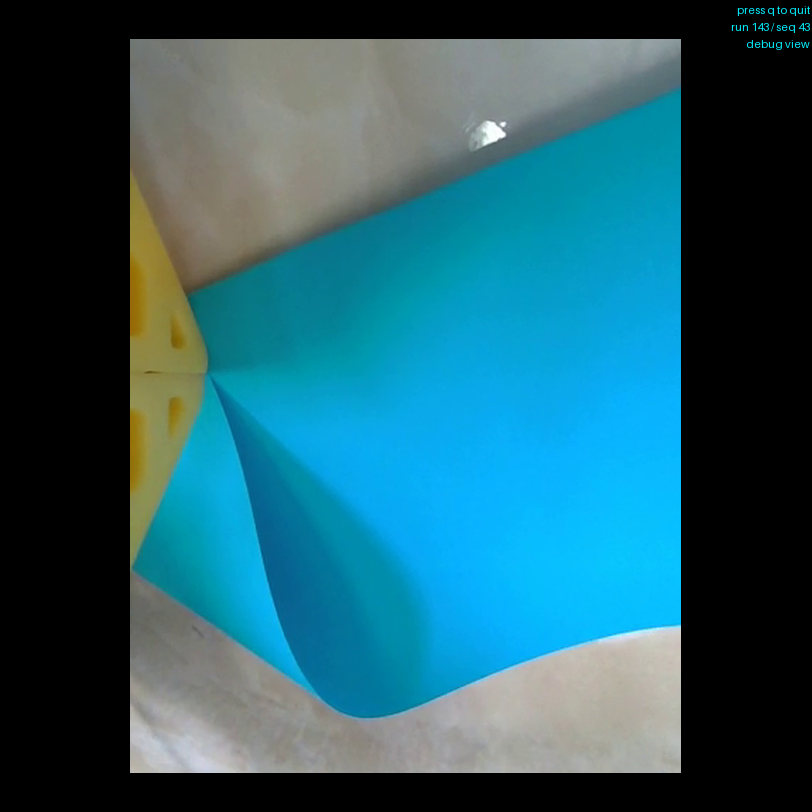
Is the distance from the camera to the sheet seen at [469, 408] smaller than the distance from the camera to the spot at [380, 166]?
no
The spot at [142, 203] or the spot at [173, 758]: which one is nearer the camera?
spot at [142, 203]
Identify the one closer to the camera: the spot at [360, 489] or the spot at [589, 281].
spot at [589, 281]
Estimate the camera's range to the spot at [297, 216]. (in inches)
3
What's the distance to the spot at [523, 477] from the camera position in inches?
4
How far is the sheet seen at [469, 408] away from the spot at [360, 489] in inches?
1
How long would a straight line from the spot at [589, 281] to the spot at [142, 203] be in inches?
2
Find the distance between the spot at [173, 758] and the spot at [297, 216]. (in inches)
9
